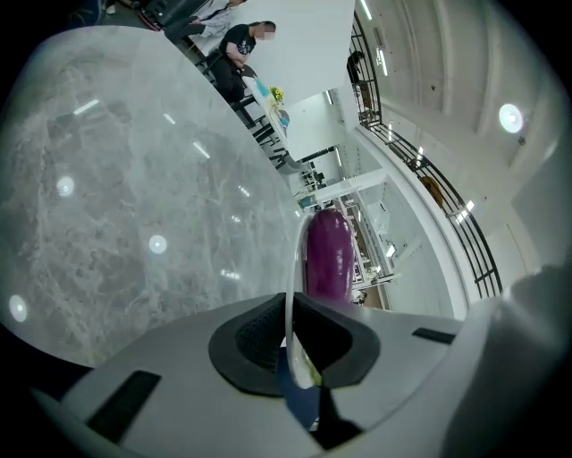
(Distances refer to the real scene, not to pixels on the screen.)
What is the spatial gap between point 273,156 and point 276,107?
1.752 ft

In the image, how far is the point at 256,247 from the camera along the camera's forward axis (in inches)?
13.04

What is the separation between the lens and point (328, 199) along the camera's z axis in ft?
10.154

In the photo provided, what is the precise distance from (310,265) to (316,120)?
599.5 cm

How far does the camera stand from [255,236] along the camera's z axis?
338 millimetres

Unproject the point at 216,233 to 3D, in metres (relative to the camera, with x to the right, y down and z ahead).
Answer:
(-0.129, 0.011, 0.229)

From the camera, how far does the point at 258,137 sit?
116.3 centimetres

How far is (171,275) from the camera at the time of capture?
0.449 feet

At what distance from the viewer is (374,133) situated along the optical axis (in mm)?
3605

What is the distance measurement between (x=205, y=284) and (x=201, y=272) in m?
0.019

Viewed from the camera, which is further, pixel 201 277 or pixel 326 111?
pixel 326 111

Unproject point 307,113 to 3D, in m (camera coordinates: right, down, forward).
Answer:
(0.742, -4.232, 4.083)

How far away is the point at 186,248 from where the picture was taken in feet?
0.554

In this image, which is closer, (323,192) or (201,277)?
(201,277)

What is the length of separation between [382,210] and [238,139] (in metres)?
2.678

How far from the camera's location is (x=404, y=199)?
7.218 ft

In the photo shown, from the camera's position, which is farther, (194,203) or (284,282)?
(284,282)

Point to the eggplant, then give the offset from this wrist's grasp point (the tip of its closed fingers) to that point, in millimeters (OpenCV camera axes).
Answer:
[328, 256], offset (33, -25, 20)
